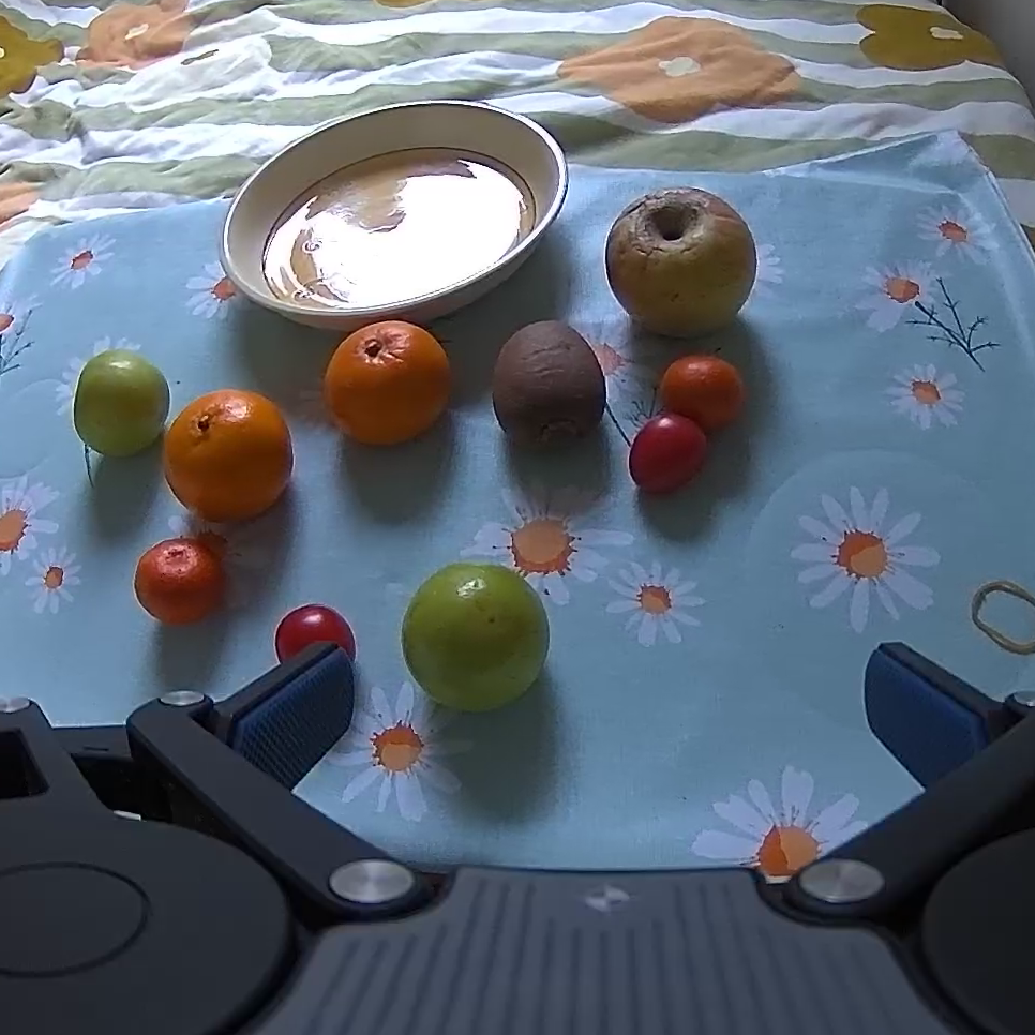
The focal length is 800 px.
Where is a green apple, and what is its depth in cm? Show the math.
Position in the image: (474, 635)
Edges: (475, 561), (475, 713)
Size in the image = 713 - 561 = 152 px
Physical size ≈ 5.3 cm
Depth = focal length * physical size / size in the image = 800 * 5.3 / 152 = 27.9 cm
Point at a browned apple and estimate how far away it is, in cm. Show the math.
Position in the image: (680, 261)
Edges: (605, 270), (756, 255)
Size in the image = sqrt((756 - 605)^2 + (270 - 255)^2) = 152 px
Physical size ≈ 7.0 cm
Depth = focal length * physical size / size in the image = 800 * 7.0 / 152 = 36.8 cm
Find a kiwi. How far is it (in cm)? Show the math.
Position in the image: (549, 381)
Edges: (492, 397), (602, 369)
Size in the image = sqrt((602 - 492)^2 + (397 - 369)^2) = 114 px
Physical size ≈ 4.9 cm
Depth = focal length * physical size / size in the image = 800 * 4.9 / 114 = 34.4 cm
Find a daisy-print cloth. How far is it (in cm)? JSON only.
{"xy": [863, 403], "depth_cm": 37.0}
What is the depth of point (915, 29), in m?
0.957
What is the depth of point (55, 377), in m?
0.394
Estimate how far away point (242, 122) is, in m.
0.878
